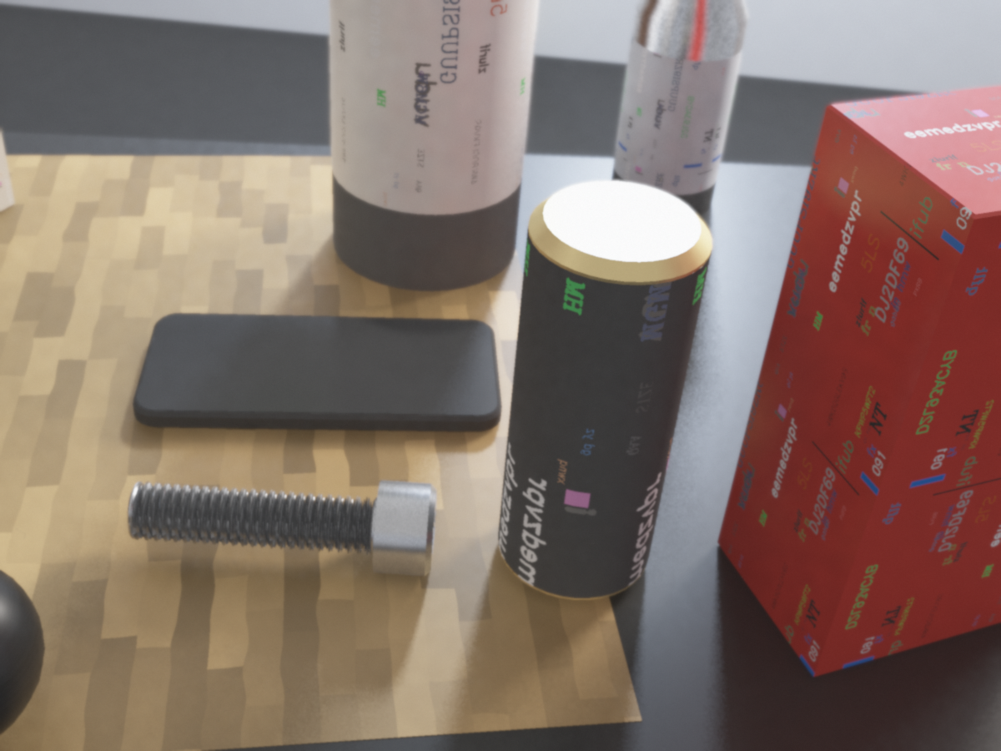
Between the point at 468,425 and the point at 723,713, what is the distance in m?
0.151

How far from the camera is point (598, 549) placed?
0.390 meters

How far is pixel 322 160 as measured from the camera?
64.4 cm

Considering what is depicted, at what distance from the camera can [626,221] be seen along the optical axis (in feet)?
1.134

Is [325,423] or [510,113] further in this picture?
[510,113]

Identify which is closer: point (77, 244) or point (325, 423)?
point (325, 423)

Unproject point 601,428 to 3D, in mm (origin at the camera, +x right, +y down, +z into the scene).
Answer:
(30, 16, 359)

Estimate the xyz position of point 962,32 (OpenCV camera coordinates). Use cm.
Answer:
(107.0, -79.4, 281.7)

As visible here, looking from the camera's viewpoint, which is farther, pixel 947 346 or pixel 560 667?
pixel 560 667

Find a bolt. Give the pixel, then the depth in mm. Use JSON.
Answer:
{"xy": [295, 521], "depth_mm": 401}

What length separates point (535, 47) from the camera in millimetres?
2915

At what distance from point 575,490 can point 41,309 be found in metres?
0.270

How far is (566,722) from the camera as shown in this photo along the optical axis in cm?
37.0

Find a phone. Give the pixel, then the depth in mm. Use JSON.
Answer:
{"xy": [319, 373], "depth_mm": 485}

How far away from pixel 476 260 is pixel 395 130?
7.5 centimetres

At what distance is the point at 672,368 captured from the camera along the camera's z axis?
35.5cm

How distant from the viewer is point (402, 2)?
1.549 feet

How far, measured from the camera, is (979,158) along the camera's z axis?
1.025 ft

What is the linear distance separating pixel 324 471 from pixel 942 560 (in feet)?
0.710
